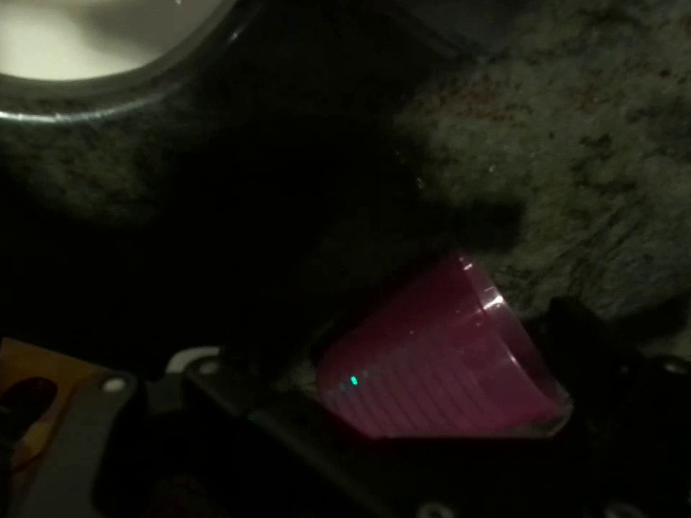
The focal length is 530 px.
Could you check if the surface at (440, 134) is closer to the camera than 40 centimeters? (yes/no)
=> Yes
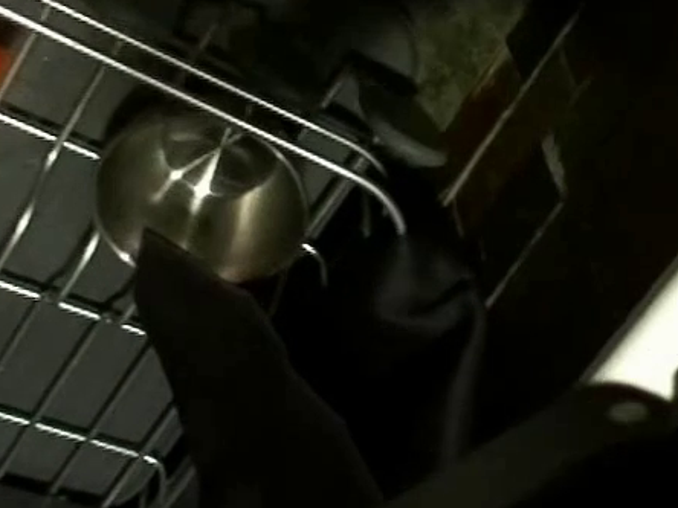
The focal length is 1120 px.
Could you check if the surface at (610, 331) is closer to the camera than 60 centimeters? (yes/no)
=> Yes
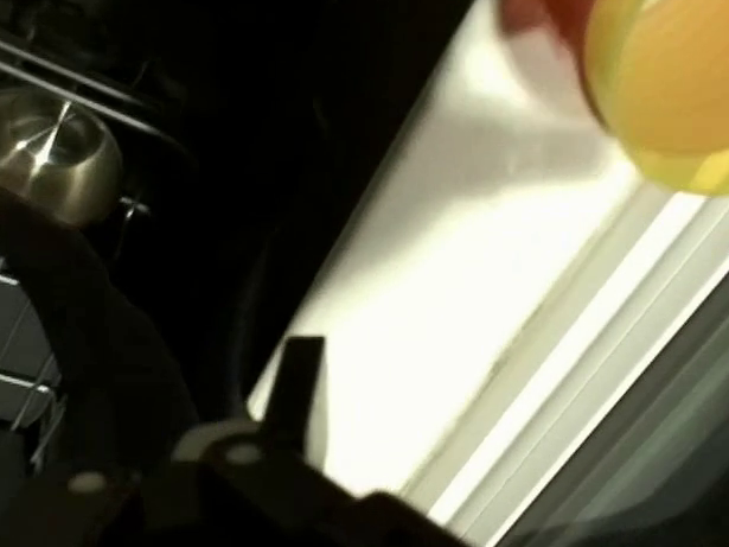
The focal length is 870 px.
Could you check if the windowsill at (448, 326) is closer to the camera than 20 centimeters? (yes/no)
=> No
